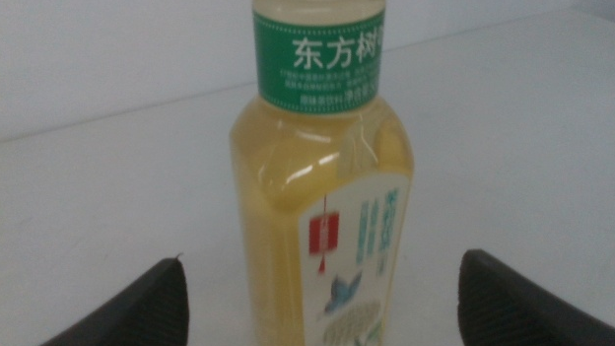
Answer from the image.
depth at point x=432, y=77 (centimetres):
49.8
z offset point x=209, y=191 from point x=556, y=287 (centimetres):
8.0
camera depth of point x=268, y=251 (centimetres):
19.1
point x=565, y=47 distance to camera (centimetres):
55.8
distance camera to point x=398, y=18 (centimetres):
51.7
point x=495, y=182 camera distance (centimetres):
34.6
